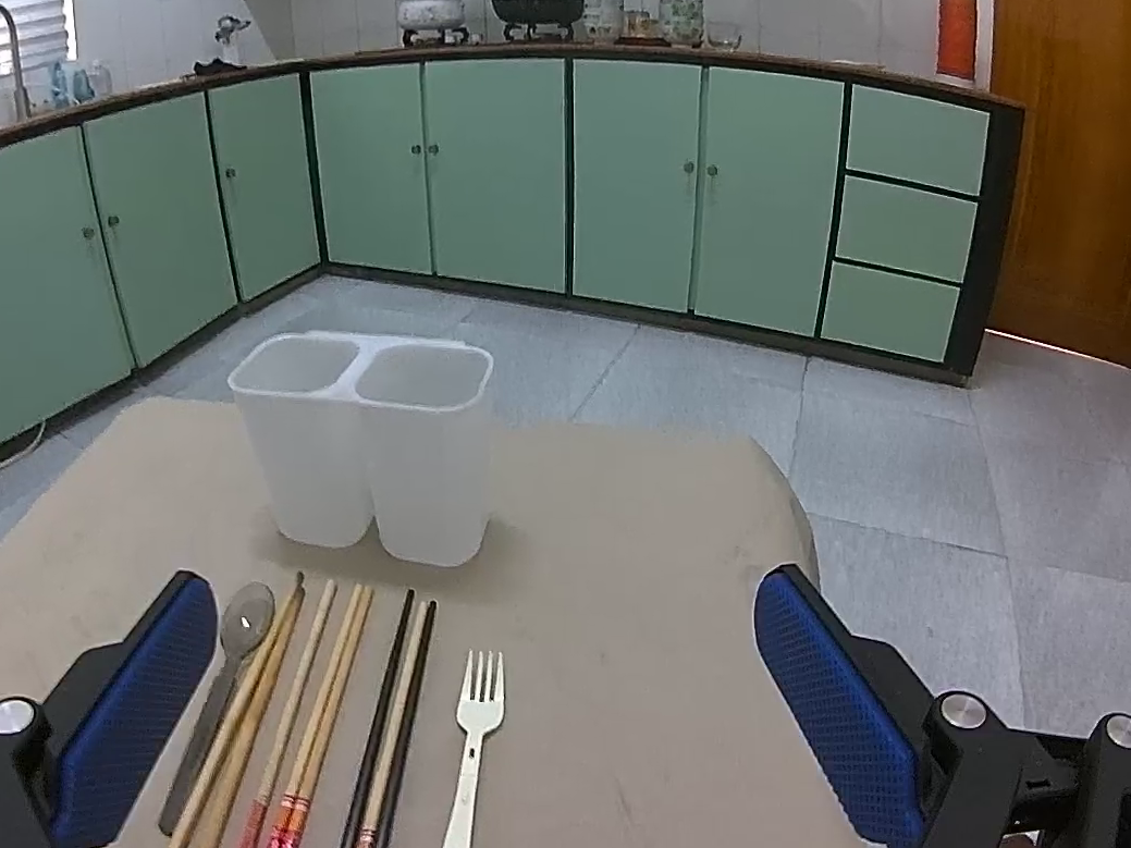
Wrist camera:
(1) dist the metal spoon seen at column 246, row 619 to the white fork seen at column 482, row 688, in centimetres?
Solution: 14.2 cm
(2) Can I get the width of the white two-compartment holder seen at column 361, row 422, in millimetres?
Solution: 141 mm
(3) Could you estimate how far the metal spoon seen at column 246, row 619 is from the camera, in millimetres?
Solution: 352 mm
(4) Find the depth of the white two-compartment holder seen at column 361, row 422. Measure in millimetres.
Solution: 358 mm
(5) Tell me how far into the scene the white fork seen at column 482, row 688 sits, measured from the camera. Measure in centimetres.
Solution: 32.2 cm
